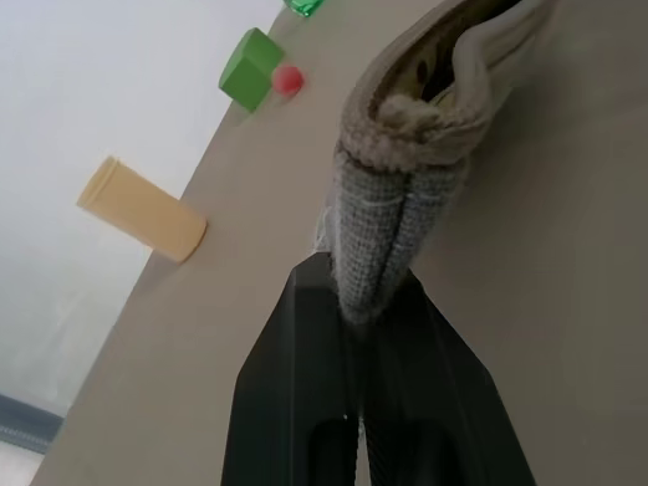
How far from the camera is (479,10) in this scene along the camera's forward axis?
93 millimetres

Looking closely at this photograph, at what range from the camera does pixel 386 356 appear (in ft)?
0.213

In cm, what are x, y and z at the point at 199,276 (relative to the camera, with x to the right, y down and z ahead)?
(-10.9, 2.9, 42.6)

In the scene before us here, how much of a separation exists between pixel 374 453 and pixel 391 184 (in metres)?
0.038

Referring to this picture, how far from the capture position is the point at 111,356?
519 mm

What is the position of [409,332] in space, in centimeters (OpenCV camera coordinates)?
(1.2, 1.2, 6.7)

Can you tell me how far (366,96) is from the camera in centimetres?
6.6

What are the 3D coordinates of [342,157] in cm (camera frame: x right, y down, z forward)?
(0.2, -1.1, 6.2)

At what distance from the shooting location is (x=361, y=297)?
0.070 m

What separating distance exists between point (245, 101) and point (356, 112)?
1.797 ft

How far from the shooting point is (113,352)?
1.689 ft

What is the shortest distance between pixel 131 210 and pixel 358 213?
1.390 feet

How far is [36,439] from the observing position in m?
0.669

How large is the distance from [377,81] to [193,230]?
0.424 m

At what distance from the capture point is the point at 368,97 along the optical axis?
6.5 cm

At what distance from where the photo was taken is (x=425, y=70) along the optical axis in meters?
0.077

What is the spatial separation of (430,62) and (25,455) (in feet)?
2.591

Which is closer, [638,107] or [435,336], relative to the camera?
[435,336]
